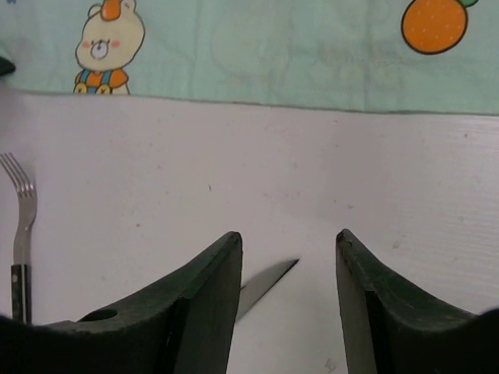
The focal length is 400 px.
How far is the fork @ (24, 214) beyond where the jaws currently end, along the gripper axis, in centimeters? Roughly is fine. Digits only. 14
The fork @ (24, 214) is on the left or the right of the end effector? left
